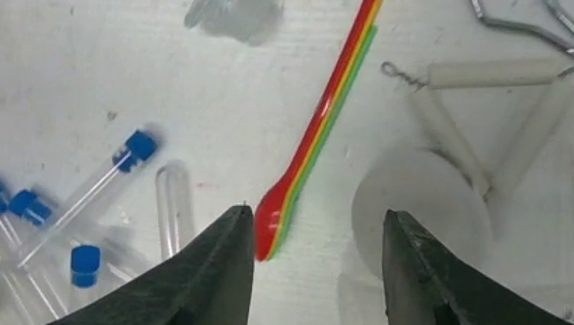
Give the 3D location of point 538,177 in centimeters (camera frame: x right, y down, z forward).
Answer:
(11.3, 0.7, 26.5)

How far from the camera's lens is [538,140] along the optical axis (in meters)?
0.26

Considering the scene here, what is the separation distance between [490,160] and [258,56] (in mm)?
115

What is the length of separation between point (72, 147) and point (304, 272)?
126mm

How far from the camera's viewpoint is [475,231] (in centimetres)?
24.1

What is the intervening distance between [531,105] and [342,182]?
91 mm

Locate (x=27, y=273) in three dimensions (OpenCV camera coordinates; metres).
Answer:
(-0.127, 0.055, 0.309)

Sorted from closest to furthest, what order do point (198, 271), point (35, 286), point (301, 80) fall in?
1. point (198, 271)
2. point (301, 80)
3. point (35, 286)

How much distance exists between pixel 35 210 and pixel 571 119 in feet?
0.82

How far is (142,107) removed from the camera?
0.950ft

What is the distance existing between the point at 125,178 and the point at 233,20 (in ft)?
0.30

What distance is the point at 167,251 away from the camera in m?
0.30

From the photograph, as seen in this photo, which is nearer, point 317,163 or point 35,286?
point 317,163

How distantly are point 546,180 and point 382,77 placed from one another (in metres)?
0.09

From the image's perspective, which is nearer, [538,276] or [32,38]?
[538,276]

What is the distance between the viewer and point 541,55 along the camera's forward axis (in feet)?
0.85

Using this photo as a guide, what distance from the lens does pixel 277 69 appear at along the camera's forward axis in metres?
0.28

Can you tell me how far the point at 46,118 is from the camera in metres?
0.30

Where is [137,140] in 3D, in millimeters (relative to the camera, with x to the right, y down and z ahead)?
(-67, -10, 283)

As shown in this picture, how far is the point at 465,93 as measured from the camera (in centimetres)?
26.5

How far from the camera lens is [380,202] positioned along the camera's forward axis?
0.829 feet

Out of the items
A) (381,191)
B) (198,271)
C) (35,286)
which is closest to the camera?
(198,271)

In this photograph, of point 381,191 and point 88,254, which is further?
point 88,254
